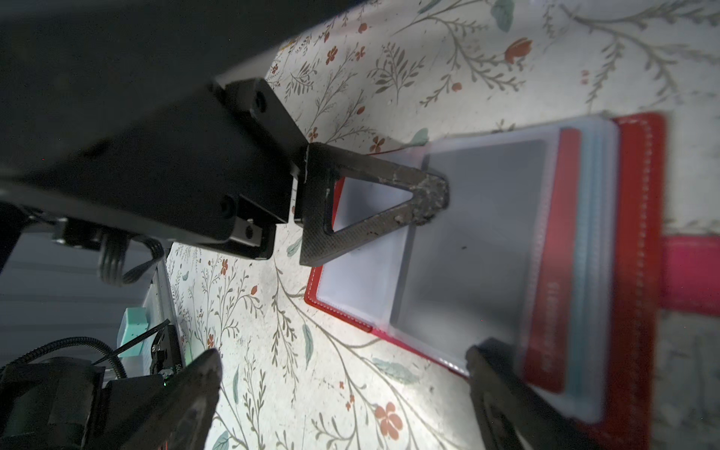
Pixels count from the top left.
Input: The red leather-like card holder at [639, 233] closer than 14 centimeters to the fingertips? Reply YES or NO.
Output: YES
